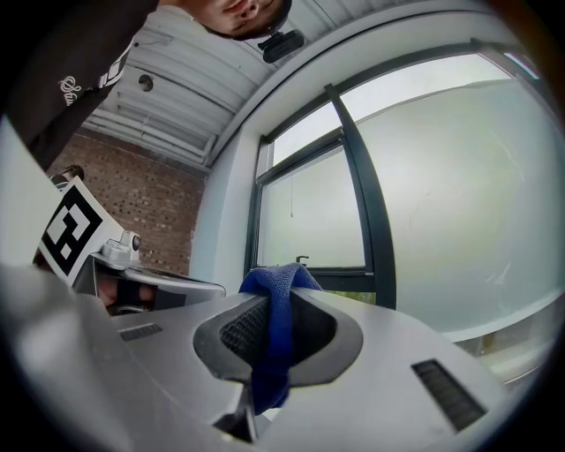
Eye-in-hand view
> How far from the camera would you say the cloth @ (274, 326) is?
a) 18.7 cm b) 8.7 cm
b)
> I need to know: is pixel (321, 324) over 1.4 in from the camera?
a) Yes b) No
a)
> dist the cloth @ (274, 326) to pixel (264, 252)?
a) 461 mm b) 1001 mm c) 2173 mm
b)
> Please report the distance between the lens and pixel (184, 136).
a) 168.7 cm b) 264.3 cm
a)
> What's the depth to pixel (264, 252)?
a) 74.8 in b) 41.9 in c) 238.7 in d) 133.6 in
b)
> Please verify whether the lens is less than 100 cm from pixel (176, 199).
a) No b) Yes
a)
